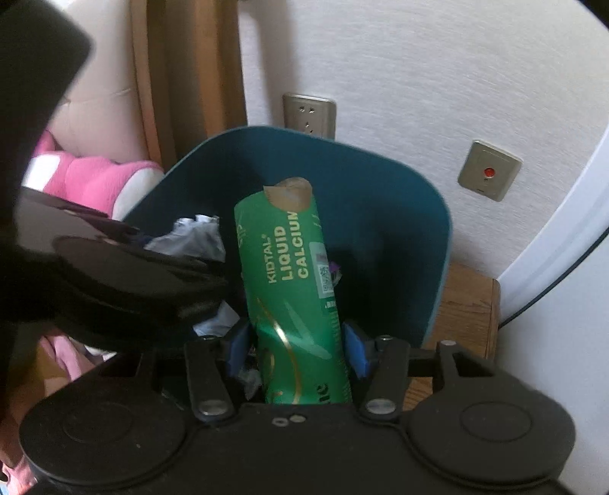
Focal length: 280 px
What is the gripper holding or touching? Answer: A green cardboard tube
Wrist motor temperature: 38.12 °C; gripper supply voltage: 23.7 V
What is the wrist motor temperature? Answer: 38.12 °C
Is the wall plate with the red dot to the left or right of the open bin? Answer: Right
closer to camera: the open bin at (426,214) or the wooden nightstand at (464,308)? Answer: the open bin
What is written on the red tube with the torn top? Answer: The tube is green; it says Kidtal Liquid Calcium.
